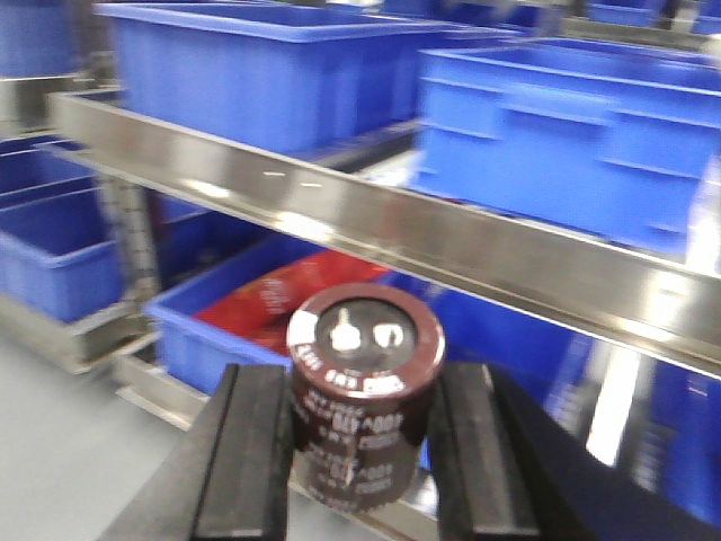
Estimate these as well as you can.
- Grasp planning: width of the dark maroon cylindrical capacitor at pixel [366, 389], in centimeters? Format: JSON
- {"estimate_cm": 2.7}
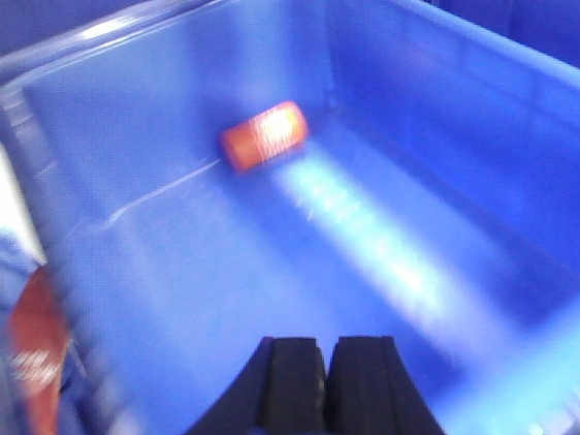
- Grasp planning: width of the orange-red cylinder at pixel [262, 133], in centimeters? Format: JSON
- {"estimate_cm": 4.8}
